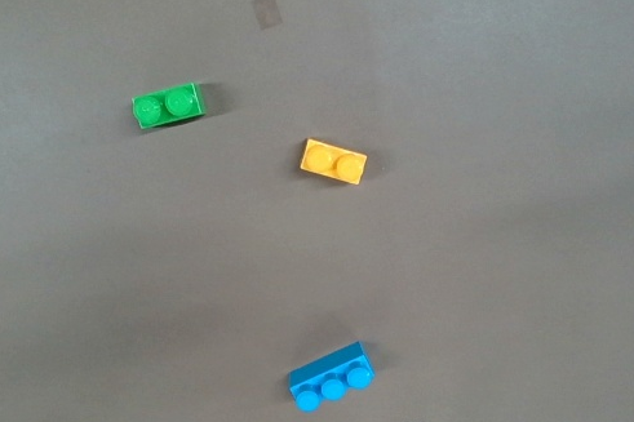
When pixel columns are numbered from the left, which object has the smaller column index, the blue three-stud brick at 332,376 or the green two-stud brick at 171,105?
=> The green two-stud brick.
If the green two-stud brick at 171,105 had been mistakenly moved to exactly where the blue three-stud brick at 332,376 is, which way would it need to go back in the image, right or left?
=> Left.
